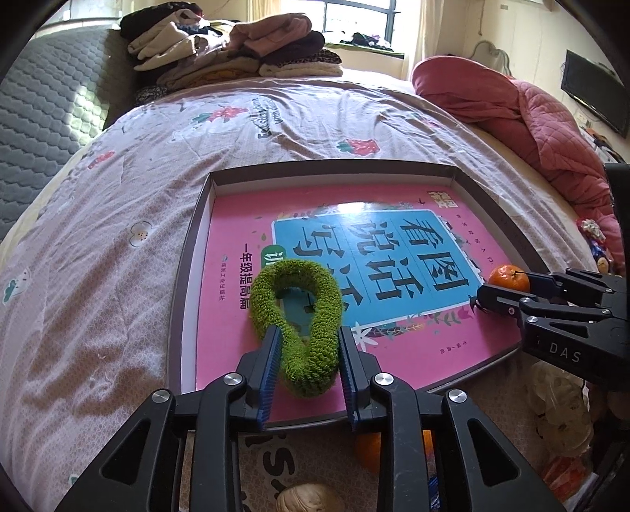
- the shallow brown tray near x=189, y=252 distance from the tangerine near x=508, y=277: 24.0 centimeters.
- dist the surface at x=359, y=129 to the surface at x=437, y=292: 33.0 centimeters.
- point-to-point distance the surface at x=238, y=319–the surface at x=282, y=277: 4.0 centimeters.
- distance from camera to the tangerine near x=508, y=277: 14.2 centimeters.
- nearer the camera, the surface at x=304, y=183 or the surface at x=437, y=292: The surface at x=437, y=292.
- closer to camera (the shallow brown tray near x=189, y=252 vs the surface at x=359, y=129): The shallow brown tray near x=189, y=252.
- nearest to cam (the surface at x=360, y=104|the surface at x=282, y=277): The surface at x=282, y=277.
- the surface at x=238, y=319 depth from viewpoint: 15.0 centimeters.
